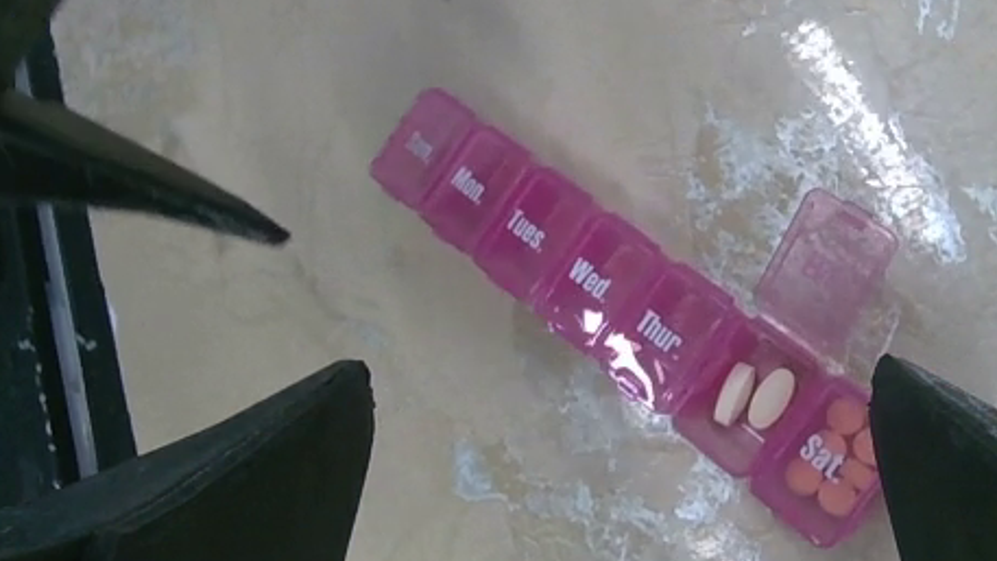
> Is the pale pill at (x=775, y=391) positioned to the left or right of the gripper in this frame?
Right.
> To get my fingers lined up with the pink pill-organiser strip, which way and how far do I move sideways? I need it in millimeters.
3 mm to the right.
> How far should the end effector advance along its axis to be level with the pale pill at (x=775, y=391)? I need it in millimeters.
45 mm.
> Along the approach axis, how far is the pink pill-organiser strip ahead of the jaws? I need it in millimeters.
72 mm.
